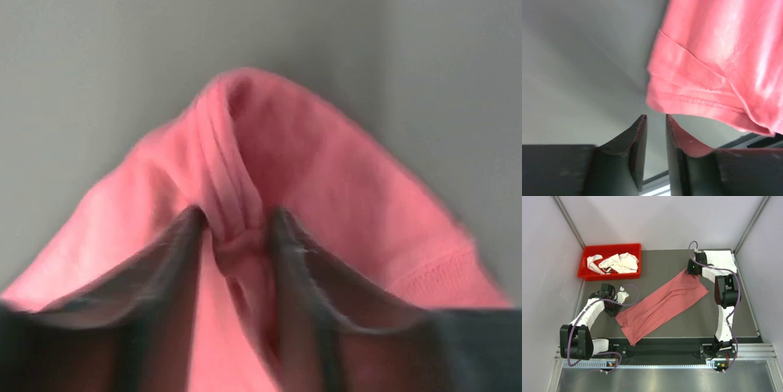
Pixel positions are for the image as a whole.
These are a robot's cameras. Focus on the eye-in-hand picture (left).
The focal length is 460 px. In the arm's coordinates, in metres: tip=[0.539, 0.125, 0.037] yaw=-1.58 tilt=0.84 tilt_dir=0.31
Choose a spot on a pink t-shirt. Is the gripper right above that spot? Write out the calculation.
Pink t-shirt: at (259, 163)
Spot straight below the gripper: (236, 217)
Error right in the picture ≈ 0.009 m
Error up in the picture ≈ 0.018 m
Picture right, in the arm's axes = (cos(yaw), sin(yaw)) = (cos(-1.58), sin(-1.58)) = (-0.009, -1.000)
Picture up, in the arm's axes = (-sin(yaw), cos(yaw)) = (1.000, -0.009)
Move = error right * picture right + error up * picture up = 0.009 * (-0.009, -1.000) + 0.018 * (1.000, -0.009) = (0.018, -0.009) m
Target = tip + move = (0.539, 0.125) + (0.018, -0.009) = (0.557, 0.116) m
Distance to move = sqrt(0.018^2 + (-0.009)^2) = 0.02012 m
Lined up (within 0.02 m)? 0.02012 >= 0.02, so no
